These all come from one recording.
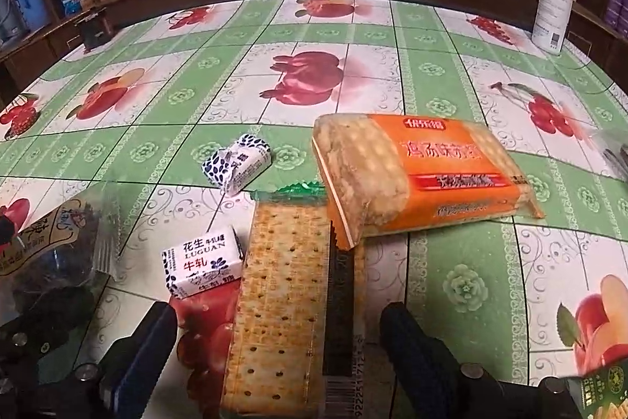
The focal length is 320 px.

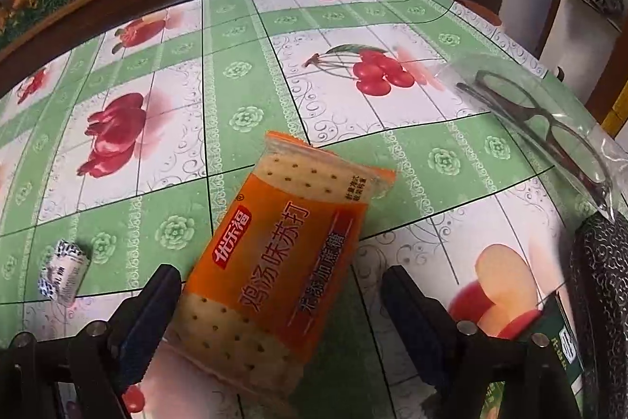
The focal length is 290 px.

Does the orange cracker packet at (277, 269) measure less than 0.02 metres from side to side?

No

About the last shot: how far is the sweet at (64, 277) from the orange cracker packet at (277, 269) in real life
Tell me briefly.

I'd say 0.115 metres.

